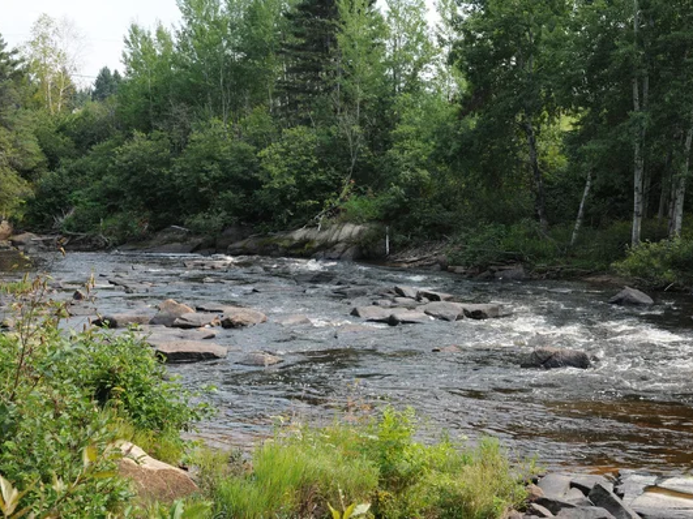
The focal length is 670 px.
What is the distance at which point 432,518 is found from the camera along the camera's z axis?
509cm

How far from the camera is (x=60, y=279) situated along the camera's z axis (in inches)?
921

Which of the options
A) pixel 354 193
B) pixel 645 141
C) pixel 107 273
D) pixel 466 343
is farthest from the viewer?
pixel 354 193

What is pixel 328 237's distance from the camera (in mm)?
35690

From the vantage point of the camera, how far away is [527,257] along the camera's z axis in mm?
26815

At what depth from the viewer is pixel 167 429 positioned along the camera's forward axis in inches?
234

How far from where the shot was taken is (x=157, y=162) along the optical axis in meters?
47.7

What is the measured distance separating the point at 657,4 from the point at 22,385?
74.0 ft

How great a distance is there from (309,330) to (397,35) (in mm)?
33068

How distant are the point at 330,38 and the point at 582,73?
26.8m

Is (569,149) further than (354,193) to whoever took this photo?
No

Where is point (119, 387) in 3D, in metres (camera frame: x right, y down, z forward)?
(-1.92, 1.09, 5.72)

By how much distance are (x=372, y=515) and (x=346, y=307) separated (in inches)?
541

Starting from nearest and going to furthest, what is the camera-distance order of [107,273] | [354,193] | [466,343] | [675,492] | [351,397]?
[675,492] < [351,397] < [466,343] < [107,273] < [354,193]

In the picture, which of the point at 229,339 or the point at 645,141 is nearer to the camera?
the point at 229,339

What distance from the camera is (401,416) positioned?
5974mm

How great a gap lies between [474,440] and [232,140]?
137ft

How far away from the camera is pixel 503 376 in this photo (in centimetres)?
1100

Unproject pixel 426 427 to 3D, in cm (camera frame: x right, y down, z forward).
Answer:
(97, 205, 818)

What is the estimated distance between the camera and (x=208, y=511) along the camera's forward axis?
13.5ft

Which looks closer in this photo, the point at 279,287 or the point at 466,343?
the point at 466,343

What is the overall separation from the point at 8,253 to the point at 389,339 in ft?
94.7

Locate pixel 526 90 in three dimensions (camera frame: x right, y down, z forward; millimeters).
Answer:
(7601, -7133, 28167)
